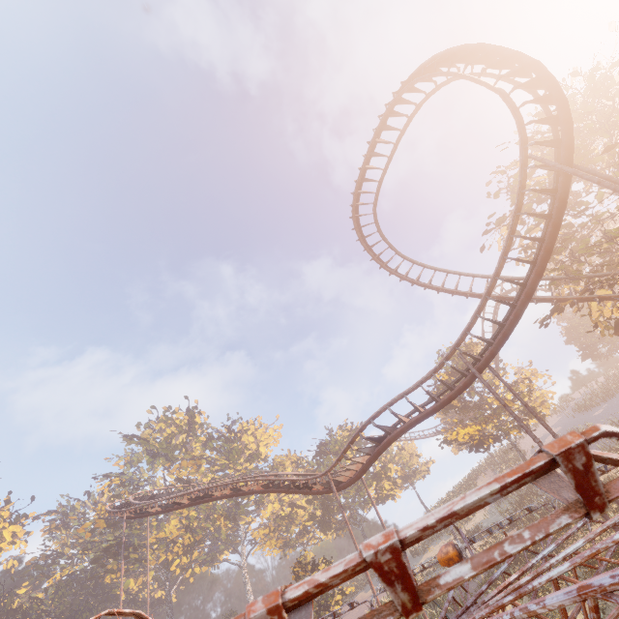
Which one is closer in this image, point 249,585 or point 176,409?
point 249,585

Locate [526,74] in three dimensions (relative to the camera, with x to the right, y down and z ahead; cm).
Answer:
(855, -924, 1219)

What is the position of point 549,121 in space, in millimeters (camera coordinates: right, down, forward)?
(8736, -6838, 11250)

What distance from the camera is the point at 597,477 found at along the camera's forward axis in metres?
0.73

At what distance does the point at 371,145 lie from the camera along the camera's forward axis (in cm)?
1930

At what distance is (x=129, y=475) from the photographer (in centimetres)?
5488

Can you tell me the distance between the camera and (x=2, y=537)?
47031 mm

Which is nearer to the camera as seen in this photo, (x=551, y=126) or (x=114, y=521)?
(x=551, y=126)

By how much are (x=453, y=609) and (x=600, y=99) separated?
112 feet

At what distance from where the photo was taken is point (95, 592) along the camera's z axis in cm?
5141

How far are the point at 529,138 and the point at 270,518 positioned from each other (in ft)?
189

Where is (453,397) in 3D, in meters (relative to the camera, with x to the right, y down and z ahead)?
(6.37, 3.93, 13.73)

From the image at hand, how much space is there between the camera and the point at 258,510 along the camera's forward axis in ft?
168

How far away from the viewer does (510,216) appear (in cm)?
2166

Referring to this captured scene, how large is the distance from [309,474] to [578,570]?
49.3ft

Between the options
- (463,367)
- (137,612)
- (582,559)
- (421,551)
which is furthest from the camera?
(421,551)

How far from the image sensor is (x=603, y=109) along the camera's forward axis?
17.9m

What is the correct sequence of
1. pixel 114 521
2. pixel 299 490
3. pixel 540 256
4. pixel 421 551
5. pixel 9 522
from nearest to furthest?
1. pixel 540 256
2. pixel 299 490
3. pixel 421 551
4. pixel 114 521
5. pixel 9 522

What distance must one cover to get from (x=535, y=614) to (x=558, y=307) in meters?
21.8

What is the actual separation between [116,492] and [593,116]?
7805cm

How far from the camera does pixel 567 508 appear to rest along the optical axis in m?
0.76

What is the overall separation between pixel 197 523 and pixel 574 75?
71053 millimetres

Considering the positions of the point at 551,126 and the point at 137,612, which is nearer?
the point at 137,612
